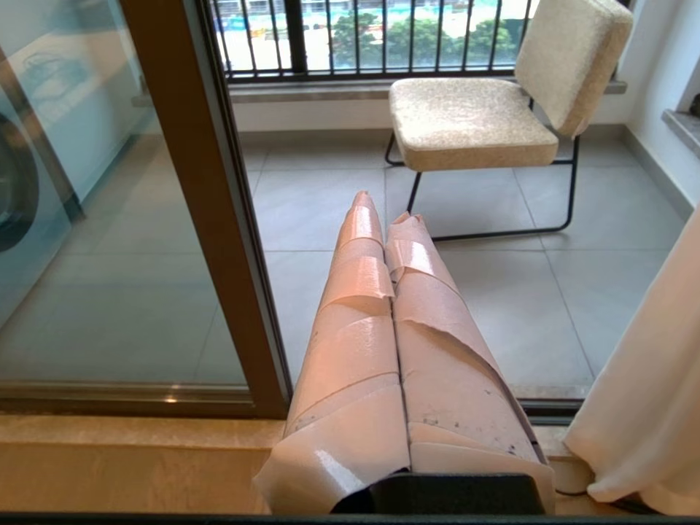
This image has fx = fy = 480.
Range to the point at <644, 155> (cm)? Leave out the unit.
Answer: 213.6
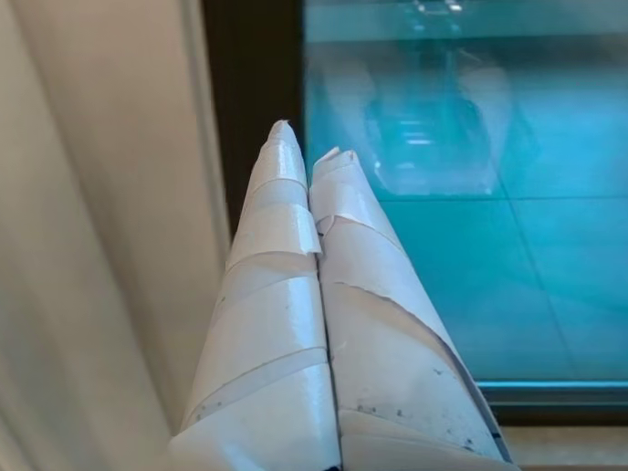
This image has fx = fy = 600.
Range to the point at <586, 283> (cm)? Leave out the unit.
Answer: 105.7
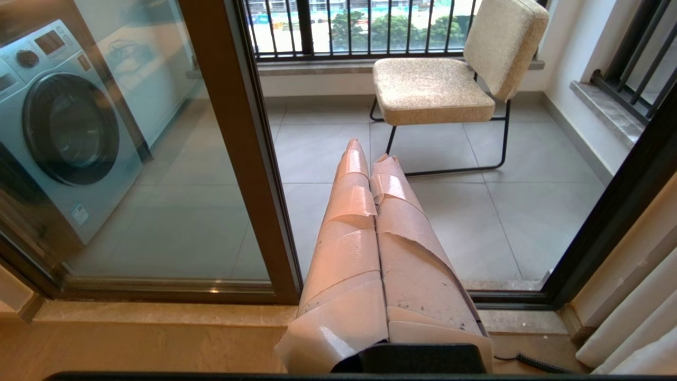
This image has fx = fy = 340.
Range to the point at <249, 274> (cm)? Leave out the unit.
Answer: 122.5
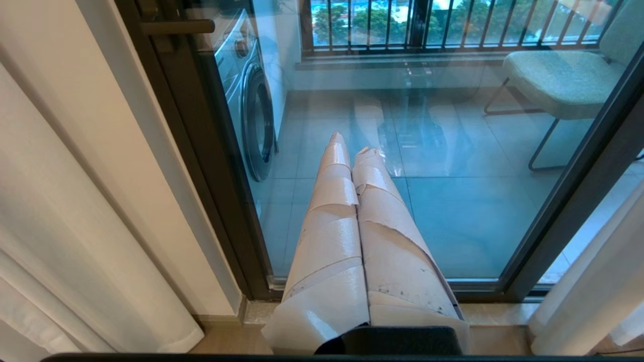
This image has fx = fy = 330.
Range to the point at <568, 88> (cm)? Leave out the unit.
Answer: 65.9
